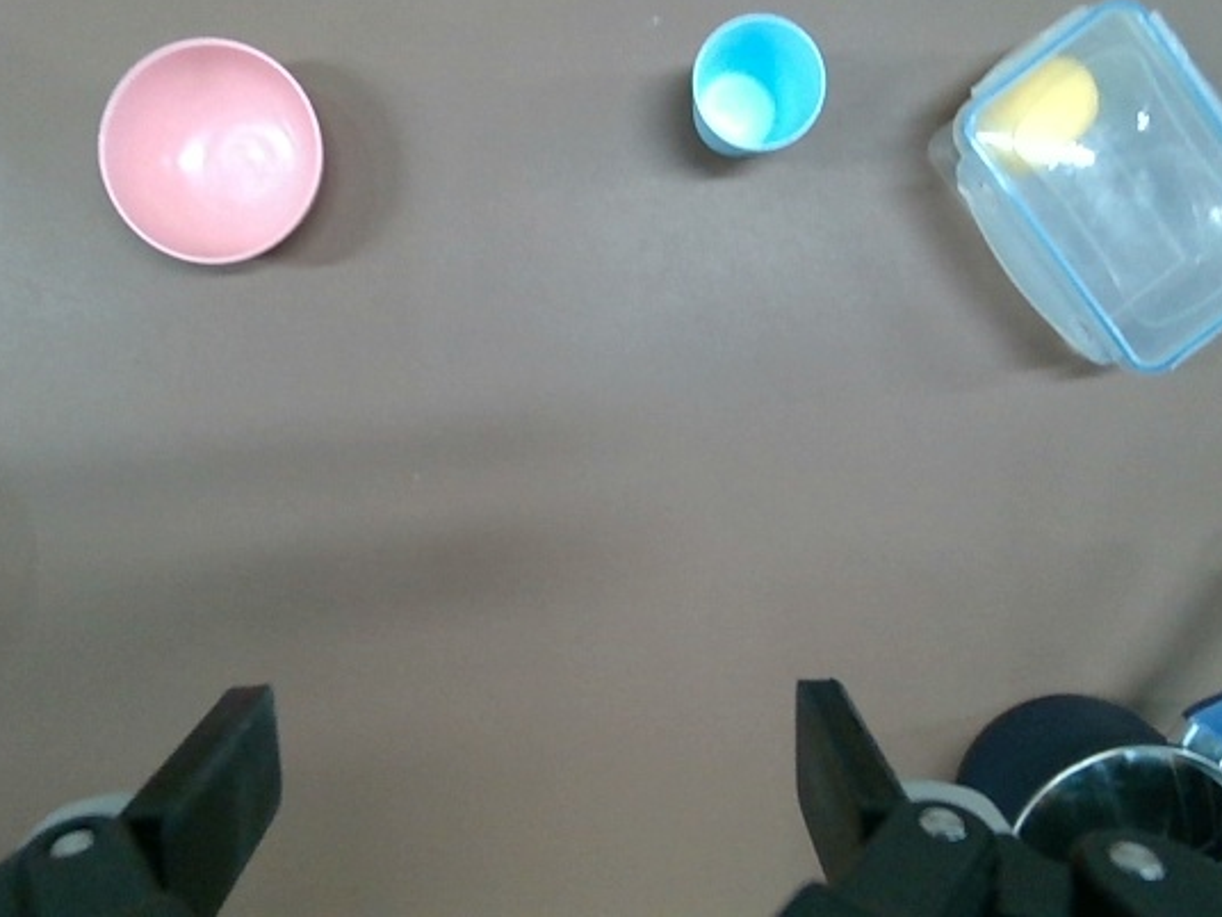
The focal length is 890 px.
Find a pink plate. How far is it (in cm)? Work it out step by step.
Position in the image: (210, 147)
Edges: (129, 70), (291, 232)
Size in pixels = √((291 − 129)² + (232 − 70)²) = 229 px
Actual size ≈ 13.5 cm
Distance = focal length × actual size ÷ size in pixels = 890 × 13.5 ÷ 229 = 52.5 cm
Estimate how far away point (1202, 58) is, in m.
0.597
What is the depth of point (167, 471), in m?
0.607
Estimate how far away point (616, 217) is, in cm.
60.1
